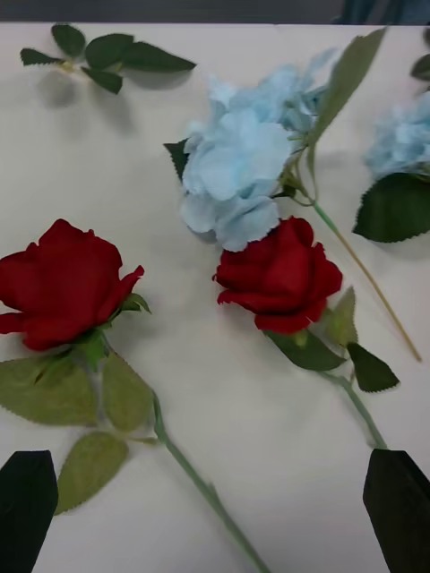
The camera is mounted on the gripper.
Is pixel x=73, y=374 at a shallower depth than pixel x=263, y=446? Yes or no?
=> Yes.
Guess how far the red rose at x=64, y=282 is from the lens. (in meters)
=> About 0.196 m.
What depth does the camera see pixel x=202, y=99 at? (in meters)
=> About 0.337 m.
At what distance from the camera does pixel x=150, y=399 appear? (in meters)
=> About 0.220 m.
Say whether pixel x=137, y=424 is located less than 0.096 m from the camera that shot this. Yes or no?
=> No.
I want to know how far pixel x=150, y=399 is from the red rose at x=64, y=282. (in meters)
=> About 0.089 m.
